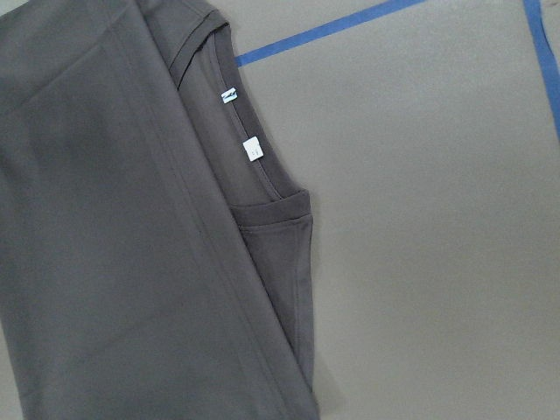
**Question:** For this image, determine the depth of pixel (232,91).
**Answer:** Estimated at 34.2cm.

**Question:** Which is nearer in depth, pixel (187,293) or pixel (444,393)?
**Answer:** Pixel (444,393) is closest.

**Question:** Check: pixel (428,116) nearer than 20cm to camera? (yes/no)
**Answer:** no

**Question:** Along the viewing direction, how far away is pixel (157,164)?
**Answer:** Approximately 36.5cm.

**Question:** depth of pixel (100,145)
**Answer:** The depth is 39.0cm.

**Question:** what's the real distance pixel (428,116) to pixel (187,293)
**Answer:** Around 23.8cm.

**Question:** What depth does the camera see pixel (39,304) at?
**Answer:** Roughly 40.3cm.

